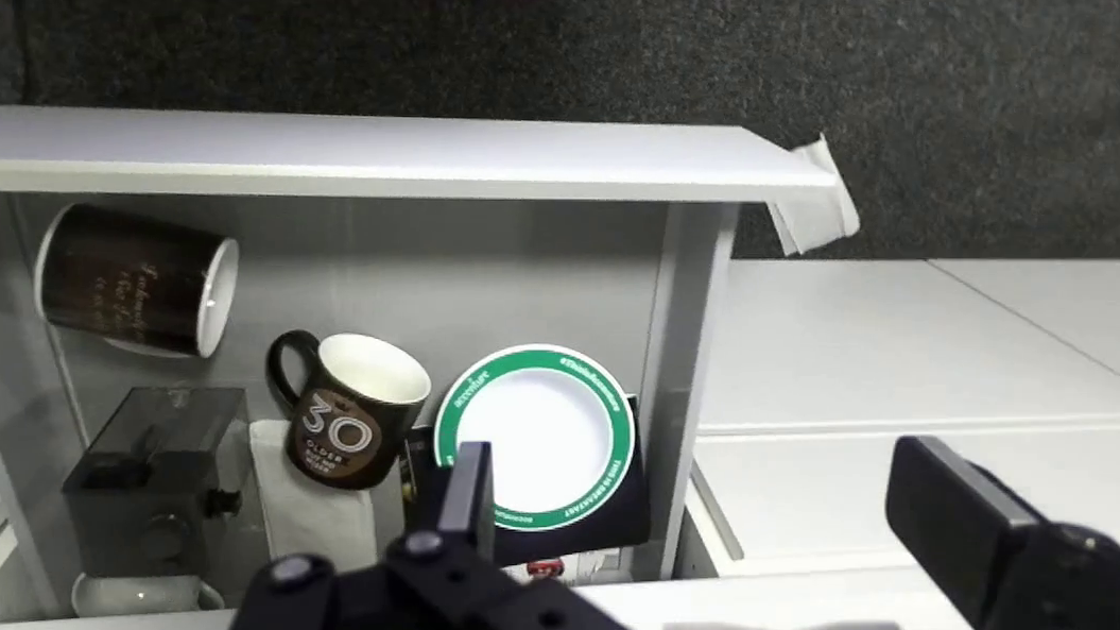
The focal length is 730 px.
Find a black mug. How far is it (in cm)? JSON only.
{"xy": [355, 406], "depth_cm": 52.8}
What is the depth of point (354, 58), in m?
1.09
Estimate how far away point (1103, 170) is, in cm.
134.9
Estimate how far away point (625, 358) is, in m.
0.64
